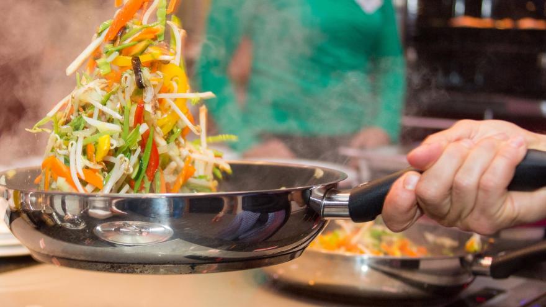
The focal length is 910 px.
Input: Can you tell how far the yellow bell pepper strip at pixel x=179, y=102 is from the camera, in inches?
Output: I'd estimate 29 in.
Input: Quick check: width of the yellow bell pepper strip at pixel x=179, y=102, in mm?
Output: Around 16 mm across.
